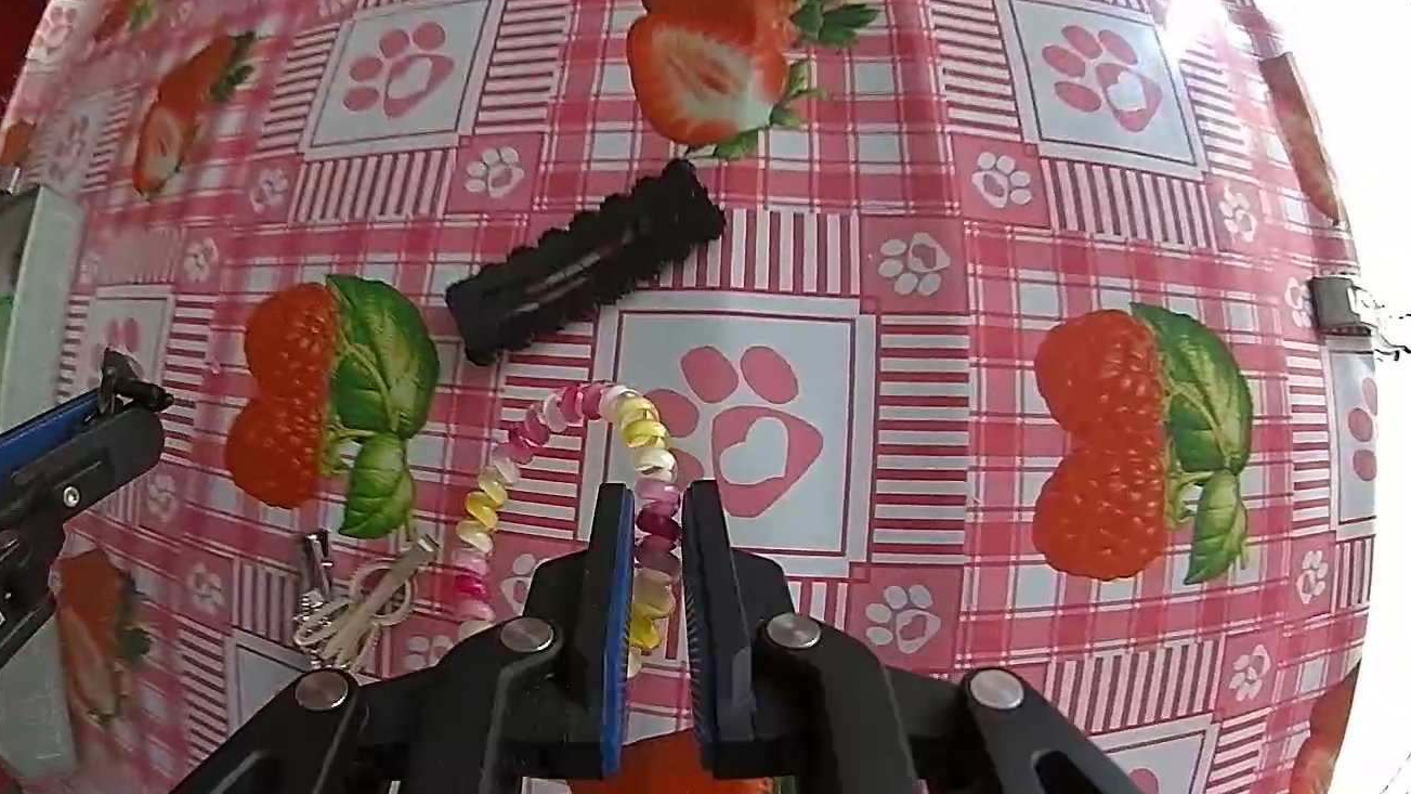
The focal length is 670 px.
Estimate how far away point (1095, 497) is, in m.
0.150
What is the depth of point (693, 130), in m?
0.195
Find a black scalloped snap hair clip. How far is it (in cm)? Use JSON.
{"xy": [617, 246], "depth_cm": 18.4}
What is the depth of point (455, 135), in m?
0.211
